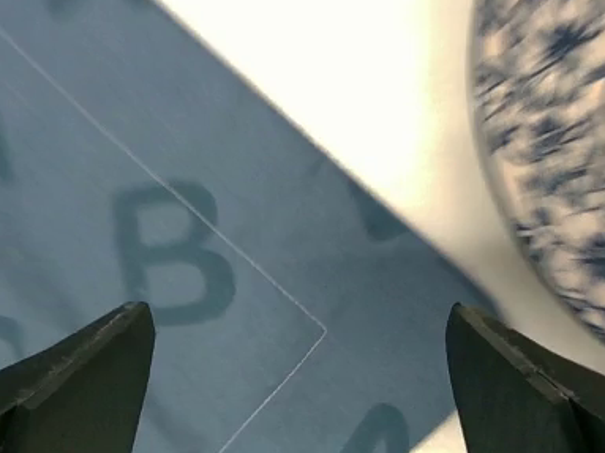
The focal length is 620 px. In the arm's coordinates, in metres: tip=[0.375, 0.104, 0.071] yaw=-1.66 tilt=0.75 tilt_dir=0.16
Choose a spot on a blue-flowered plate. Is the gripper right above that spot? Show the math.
Blue-flowered plate: pixel (602, 169)
Spot straight below the gripper: (347, 261)
Error right in the picture ≈ 0.081 m
Error up in the picture ≈ 0.032 m
Picture right, in the arm's axes = (cos(yaw), sin(yaw)) = (cos(-1.66), sin(-1.66)) = (-0.089, -0.996)
Picture up, in the arm's axes = (-sin(yaw), cos(yaw)) = (0.996, -0.089)
Move = error right × picture right + error up × picture up = 0.081 × (-0.089, -0.996) + 0.032 × (0.996, -0.089) = (0.025, -0.084) m
Goal = tip + move = (0.375, 0.104) + (0.025, -0.084) = (0.400, 0.020) m
Length of the move = √(0.025² + (-0.084)²) = 0.088 m
Lined up (within 0.02 m)? 0.088 ≥ 0.02, so no
